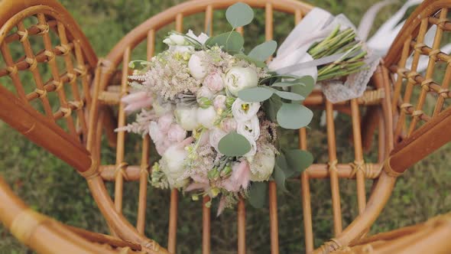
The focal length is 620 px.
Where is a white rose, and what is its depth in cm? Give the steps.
Pixel: (174, 165)
Opposite edges: (174, 144), (175, 187)
Apparent size = sqrt((175 - 174)^2 + (187 - 144)^2) = 43 px
Physical size: about 6.7 cm
Distance = focal length * physical size / apparent size = 620 * 6.7 / 43 = 96.6 cm
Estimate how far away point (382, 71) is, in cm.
115.8
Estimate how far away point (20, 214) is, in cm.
72.4
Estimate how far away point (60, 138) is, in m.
1.031
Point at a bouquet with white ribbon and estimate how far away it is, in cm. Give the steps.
Pixel: (235, 104)
Opposite edges: (152, 168), (354, 33)
Apparent size = sqrt((354 - 152)^2 + (168 - 33)^2) = 243 px
Physical size: about 37.6 cm
Distance = focal length * physical size / apparent size = 620 * 37.6 / 243 = 95.9 cm
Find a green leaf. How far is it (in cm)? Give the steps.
Pixel: (293, 115)
Opposite edges: (277, 116), (313, 115)
Apparent size = sqrt((313 - 277)^2 + (116 - 115)^2) = 36 px
Physical size: about 5.4 cm
Distance = focal length * physical size / apparent size = 620 * 5.4 / 36 = 93.0 cm
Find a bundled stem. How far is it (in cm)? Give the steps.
Pixel: (336, 47)
Opposite edges: (318, 67), (359, 42)
Apparent size = sqrt((359 - 318)^2 + (67 - 42)^2) = 48 px
Physical size: about 8.7 cm
Distance = focal length * physical size / apparent size = 620 * 8.7 / 48 = 112.4 cm
